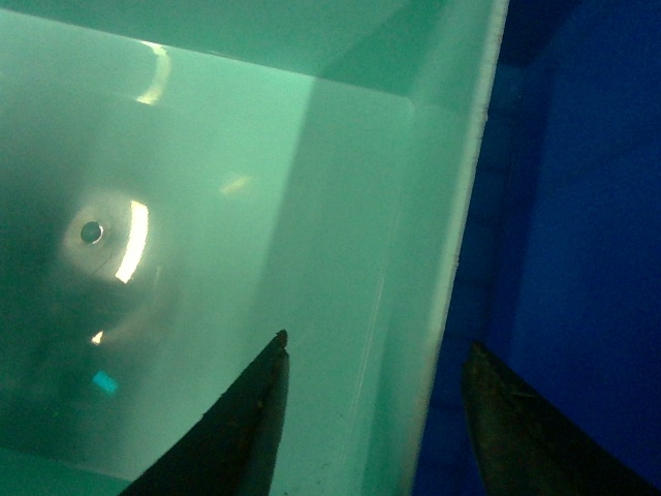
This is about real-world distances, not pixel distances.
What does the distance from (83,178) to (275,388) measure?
0.170 m

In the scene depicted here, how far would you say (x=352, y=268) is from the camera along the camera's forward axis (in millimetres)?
194

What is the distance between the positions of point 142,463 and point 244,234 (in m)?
0.108

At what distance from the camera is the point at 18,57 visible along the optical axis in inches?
8.14

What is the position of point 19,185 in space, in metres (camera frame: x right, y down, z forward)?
(-0.154, -0.034, 0.201)

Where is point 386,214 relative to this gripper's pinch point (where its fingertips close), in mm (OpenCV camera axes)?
(15, -43, 97)

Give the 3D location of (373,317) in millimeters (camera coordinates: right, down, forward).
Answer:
(17, 28, 190)

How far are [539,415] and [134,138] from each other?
201 mm

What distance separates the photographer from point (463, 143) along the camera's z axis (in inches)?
3.79

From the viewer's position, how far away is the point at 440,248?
9.6cm

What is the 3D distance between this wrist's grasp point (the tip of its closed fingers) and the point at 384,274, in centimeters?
9.3

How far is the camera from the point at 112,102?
201 millimetres

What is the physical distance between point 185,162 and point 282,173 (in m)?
0.047

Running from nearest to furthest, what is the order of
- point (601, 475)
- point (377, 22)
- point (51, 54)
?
point (601, 475) → point (377, 22) → point (51, 54)

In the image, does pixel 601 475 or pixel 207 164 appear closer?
pixel 601 475

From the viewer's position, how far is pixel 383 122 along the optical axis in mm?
203

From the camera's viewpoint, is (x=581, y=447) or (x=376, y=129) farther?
(x=376, y=129)

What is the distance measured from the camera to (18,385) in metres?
0.187

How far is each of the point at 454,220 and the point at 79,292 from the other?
18.3cm

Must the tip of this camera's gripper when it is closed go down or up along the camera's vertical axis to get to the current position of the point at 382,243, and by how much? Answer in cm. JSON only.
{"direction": "up", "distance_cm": 2.9}

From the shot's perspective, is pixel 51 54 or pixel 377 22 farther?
pixel 51 54

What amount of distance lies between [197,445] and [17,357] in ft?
0.575

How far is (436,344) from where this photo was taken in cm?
8.8

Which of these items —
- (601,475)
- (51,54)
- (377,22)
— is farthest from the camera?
(51,54)

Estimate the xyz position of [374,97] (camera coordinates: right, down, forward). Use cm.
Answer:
(1.8, -7.7, 20.2)

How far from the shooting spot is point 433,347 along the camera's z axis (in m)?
0.088

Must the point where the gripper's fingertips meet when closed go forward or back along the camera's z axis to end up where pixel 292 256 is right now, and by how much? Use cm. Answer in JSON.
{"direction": "forward", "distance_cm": 9.3}
